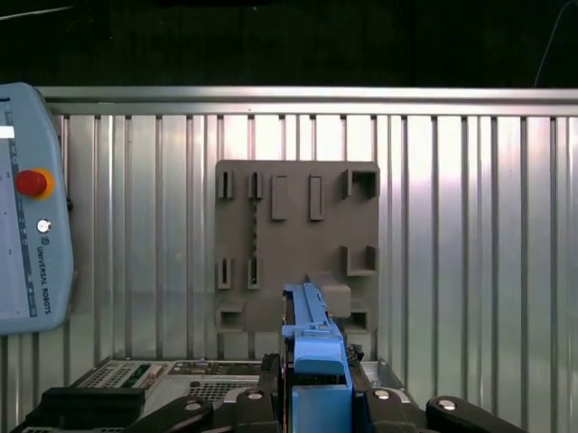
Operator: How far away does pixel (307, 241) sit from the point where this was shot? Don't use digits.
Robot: eighteen inches
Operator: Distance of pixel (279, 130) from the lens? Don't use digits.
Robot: eighteen inches
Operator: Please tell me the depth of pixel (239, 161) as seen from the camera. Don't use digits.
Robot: eighteen inches
